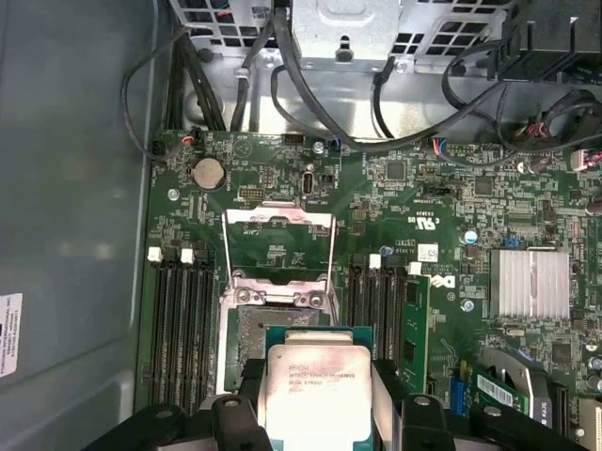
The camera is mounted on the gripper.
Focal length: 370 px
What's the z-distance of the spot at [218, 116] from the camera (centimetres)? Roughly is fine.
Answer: 26 centimetres.
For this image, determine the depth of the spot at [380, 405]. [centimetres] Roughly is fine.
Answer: 13 centimetres.
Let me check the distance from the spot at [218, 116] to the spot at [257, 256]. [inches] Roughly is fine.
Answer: 4 inches.
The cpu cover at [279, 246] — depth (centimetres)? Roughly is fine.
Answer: 24 centimetres.
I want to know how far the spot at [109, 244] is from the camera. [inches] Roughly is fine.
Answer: 8 inches.
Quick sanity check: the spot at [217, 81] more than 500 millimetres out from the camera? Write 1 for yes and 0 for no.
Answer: 0
